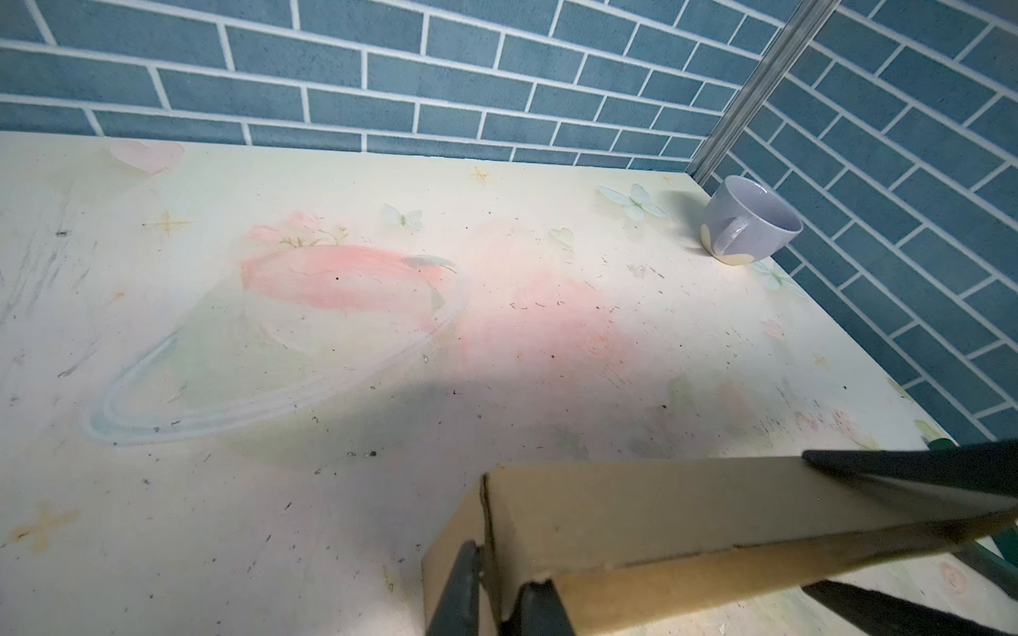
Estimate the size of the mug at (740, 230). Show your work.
True size ≈ 12.9 cm
Edge pixels: (718, 259), (773, 191)
Size in pixels = √((773 - 718)² + (259 - 191)²) = 87 px
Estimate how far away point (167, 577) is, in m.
0.181
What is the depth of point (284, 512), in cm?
21.1
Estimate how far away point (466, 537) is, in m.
0.106
